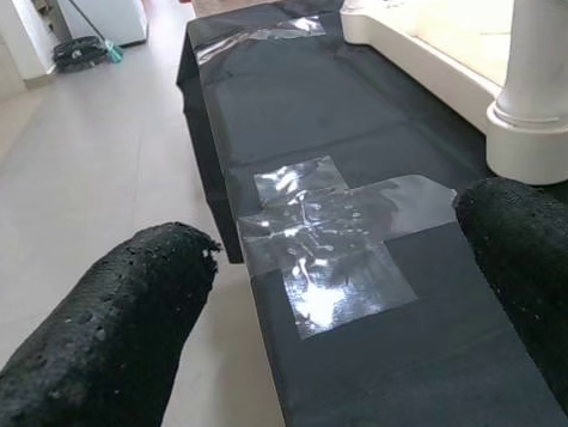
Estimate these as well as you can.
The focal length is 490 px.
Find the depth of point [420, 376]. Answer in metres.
0.186 m.
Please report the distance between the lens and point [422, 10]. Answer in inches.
19.8 in.
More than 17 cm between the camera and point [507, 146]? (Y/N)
Y.
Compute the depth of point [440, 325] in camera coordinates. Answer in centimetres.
20.4 cm.
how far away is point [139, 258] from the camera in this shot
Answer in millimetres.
83 mm.
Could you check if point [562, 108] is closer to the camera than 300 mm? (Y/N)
Y.
